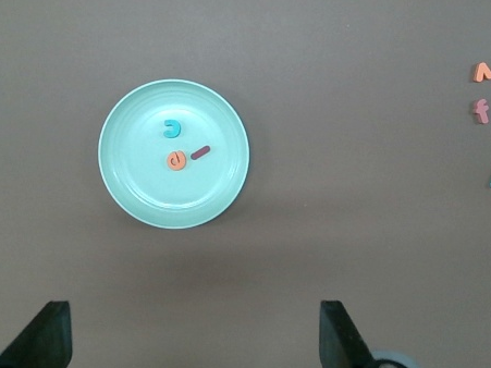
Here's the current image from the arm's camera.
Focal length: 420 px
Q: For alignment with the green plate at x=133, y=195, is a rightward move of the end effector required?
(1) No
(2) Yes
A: (1) No
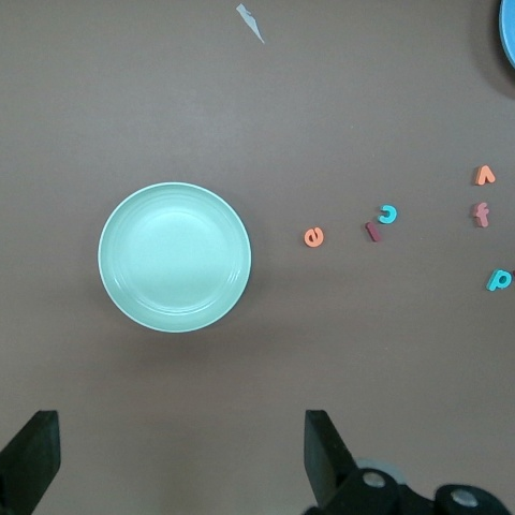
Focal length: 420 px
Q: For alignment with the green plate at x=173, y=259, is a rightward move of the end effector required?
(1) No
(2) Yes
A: (1) No
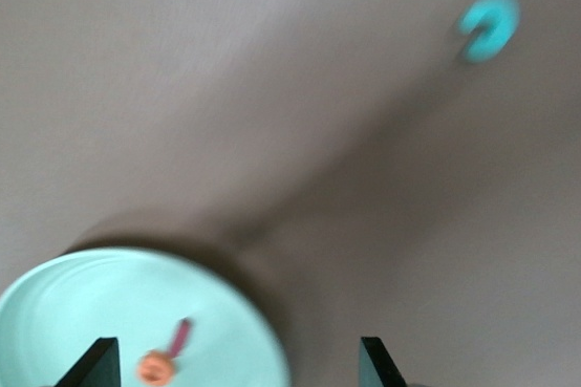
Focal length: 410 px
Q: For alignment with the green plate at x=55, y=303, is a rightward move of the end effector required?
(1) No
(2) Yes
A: (1) No
